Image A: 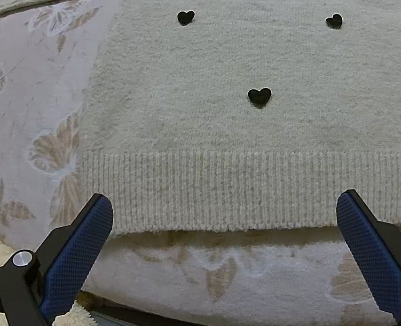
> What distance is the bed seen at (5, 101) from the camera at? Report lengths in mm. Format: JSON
{"value_mm": 296}
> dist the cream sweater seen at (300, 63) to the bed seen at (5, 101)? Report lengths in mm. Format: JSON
{"value_mm": 339}
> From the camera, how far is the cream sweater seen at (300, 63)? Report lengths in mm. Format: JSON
{"value_mm": 226}
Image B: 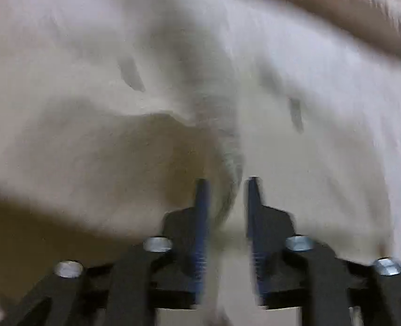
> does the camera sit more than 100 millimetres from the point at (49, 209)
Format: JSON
{"value": true}
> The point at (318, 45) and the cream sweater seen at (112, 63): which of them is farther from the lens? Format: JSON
{"value": "point at (318, 45)"}
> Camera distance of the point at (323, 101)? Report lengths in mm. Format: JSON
{"value_mm": 458}
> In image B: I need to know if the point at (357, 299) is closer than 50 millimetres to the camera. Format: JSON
{"value": false}
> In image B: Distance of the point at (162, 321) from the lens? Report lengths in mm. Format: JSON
{"value_mm": 221}
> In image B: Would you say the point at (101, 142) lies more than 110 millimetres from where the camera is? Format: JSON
{"value": true}
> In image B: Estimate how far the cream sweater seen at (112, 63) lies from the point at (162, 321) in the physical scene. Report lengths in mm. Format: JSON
{"value_mm": 281}
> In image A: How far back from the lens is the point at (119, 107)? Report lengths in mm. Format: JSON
{"value_mm": 254}
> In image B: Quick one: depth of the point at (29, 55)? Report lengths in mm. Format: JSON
{"value_mm": 276}
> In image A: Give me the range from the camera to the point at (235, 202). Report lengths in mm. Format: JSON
{"value_mm": 202}
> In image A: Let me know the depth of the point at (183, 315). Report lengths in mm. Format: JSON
{"value_mm": 207}
